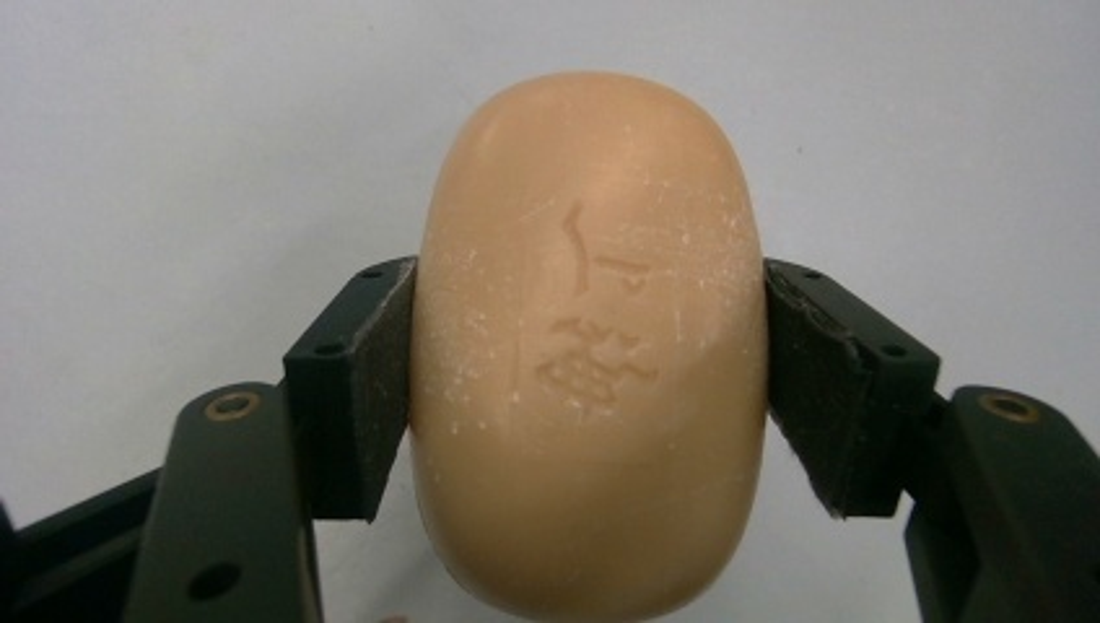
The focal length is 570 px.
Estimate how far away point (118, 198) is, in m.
0.158
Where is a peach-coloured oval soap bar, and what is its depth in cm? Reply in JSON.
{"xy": [590, 330], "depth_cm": 7.6}
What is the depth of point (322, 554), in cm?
13.6
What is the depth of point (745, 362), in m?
0.083
